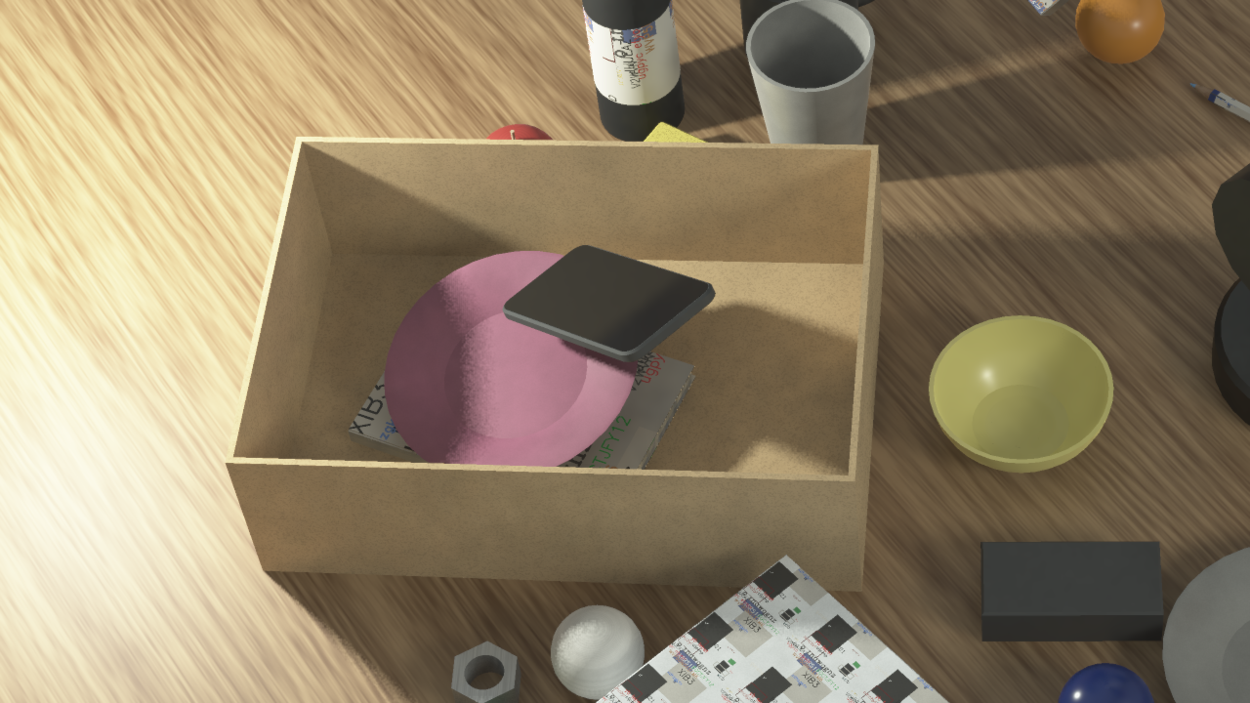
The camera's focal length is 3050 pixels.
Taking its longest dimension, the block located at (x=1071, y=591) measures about 0.4 ft.
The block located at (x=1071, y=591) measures 0.2 ft across.
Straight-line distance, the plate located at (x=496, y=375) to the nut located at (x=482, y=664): 0.7 ft.
